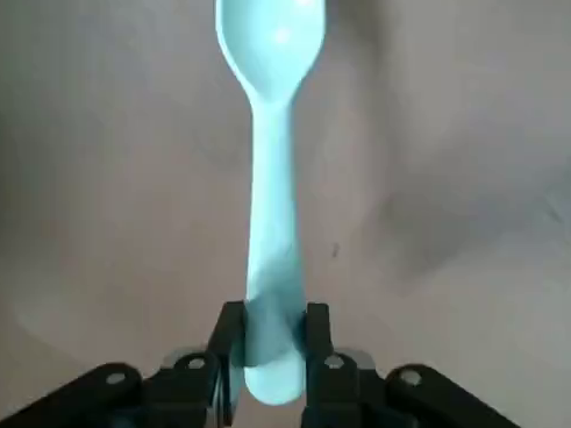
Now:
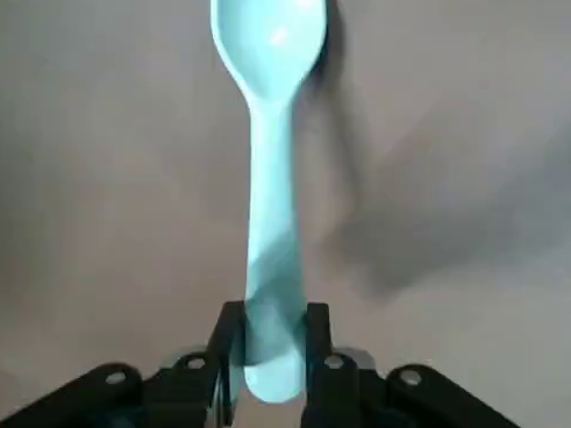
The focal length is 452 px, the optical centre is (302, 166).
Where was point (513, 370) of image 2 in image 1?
[561, 301]
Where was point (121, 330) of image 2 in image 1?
[156, 279]
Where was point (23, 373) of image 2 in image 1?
[51, 336]
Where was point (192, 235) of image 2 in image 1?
[238, 161]
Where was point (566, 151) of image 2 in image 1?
out of view
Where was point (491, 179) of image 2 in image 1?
[546, 78]
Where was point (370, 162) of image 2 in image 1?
[424, 66]
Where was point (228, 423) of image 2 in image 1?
on the gripper
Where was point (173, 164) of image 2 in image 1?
[226, 81]
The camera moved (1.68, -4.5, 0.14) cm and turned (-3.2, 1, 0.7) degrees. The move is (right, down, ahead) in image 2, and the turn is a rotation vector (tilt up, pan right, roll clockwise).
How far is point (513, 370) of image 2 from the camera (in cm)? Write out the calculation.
In image 1: (561, 301)
Lens distortion: small
Without the rotation = (561, 301) rotated by (3.2, -1, -0.7) degrees = (548, 270)
Parallax in y = 270 − 370 = -100 px
Pixels from centre = 270 − 166 = 104 px
Depth = (focal length × move down − pixels from centre × move ahead) / parallax = (452 × (-4.5) − 104 × 0.14) / (-100) = (-2034 − 14.56) / (-100) = -2048.56 / (-100) = 20.5 cm
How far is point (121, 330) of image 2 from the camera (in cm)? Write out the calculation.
In image 1: (156, 279)
Lens distortion: small
Without the rotation = (156, 279) rotated by (3.2, -1, -0.7) degrees = (150, 255)
Parallax in y = 255 − 330 = -75 px
Pixels from centre = 255 − 166 = 89 px
Depth = (focal length × move down − pixels from centre × move ahead) / parallax = (452 × (-4.5) − 89 × 0.14) / (-75) = (-2034 − 12.46) / (-75) = -2046.46 / (-75) = 27.3 cm
